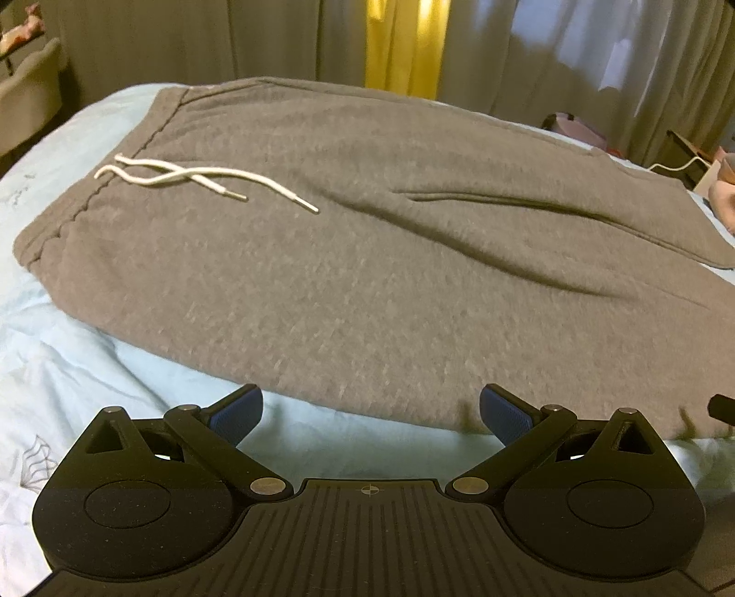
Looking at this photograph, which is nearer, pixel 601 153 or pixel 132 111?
pixel 601 153

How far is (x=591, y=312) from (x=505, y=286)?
0.254ft

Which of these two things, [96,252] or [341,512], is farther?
[96,252]

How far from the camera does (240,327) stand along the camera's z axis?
0.199m

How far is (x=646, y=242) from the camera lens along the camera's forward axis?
32.7cm

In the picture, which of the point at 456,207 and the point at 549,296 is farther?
the point at 456,207

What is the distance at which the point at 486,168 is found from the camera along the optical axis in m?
0.325

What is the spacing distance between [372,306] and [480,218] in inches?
5.40

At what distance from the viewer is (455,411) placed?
182 mm

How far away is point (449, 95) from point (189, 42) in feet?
3.420

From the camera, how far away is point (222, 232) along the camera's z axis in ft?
0.779

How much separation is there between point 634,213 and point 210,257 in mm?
459

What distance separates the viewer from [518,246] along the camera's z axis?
0.795 ft

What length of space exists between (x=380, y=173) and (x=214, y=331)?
20.3 cm

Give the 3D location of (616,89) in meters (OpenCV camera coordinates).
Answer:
(1.044, -0.907, 0.947)

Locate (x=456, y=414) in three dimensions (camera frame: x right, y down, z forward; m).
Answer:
(0.049, 0.060, 0.181)

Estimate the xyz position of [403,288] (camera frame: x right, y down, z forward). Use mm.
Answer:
(23, -11, 223)

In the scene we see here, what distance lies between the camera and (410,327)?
209 millimetres

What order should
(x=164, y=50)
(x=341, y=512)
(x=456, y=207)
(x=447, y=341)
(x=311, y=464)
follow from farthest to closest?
(x=164, y=50) → (x=456, y=207) → (x=447, y=341) → (x=311, y=464) → (x=341, y=512)

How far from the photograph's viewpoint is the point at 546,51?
0.925 metres

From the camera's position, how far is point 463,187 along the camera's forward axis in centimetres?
30.8

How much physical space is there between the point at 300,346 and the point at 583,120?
1.568 m

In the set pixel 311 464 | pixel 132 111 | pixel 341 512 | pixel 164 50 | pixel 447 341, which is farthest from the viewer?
pixel 164 50
